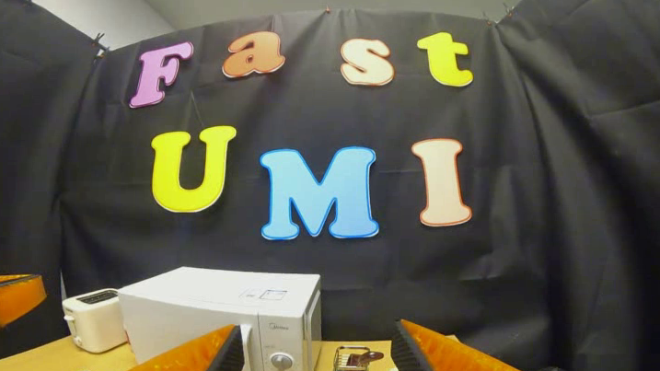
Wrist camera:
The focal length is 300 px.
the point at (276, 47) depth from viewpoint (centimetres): 98.2
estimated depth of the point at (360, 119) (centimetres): 91.8
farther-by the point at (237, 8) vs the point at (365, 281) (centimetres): 141.2
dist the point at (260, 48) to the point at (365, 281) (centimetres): 98.8
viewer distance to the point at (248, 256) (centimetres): 83.7
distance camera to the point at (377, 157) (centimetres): 89.0
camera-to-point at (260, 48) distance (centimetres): 98.3
